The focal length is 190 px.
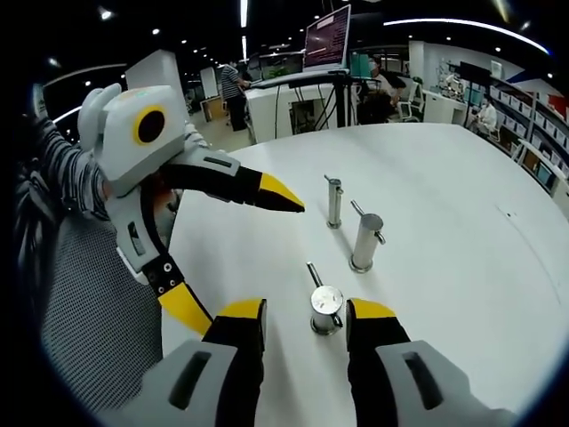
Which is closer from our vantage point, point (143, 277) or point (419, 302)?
point (143, 277)

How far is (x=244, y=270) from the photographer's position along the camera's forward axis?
0.20 metres

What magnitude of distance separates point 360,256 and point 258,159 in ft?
1.04

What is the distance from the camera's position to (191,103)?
4.00m

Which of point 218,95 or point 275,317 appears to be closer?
point 275,317

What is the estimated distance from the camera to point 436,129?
513 mm

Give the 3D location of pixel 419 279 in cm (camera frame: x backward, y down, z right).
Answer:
(-16.1, 6.6, 13.0)

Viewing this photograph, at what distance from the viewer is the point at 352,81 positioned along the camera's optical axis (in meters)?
1.34

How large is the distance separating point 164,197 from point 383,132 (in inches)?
21.67

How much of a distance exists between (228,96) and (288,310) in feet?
12.24

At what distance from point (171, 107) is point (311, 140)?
39.2cm

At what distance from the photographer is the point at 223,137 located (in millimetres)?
3071

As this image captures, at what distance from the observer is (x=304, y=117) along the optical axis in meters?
2.32

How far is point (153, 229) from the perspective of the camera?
3.95 inches

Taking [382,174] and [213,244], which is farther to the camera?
[382,174]

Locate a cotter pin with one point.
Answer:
(313, 272)

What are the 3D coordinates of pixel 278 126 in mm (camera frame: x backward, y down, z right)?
(-1779, -934, -175)

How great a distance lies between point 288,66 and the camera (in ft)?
11.98
